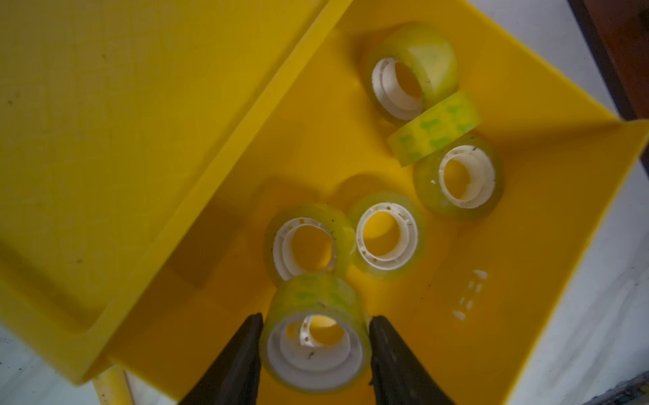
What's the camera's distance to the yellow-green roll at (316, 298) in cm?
8.2

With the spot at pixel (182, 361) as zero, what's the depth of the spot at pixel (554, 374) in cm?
19.8

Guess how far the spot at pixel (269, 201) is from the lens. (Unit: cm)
14.2

